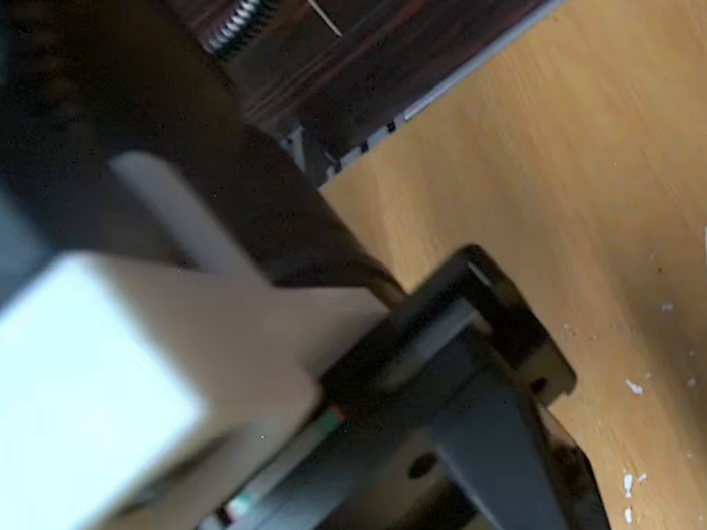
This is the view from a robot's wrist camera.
Find the depth of the spot at (589, 51). I need it in centimeters. A rough figure will do. 48 centimetres
From this vantage point, how far off is the spot at (598, 16) in centimeters? A rough figure will do. 49 centimetres
Compared with the spot at (70, 415), is the spot at (694, 178) farther from the camera? Return a boolean. True
Please tell me whether the spot at (625, 148) or the spot at (375, 61) is farther from the camera. The spot at (375, 61)
What's the range from the camera to the spot at (399, 0) in centimeters? A rough figure will do. 63 centimetres
Could you tell me how far apart the spot at (598, 16) and the spot at (589, 51) really are in centimeters? A rough figure will do. 3 centimetres
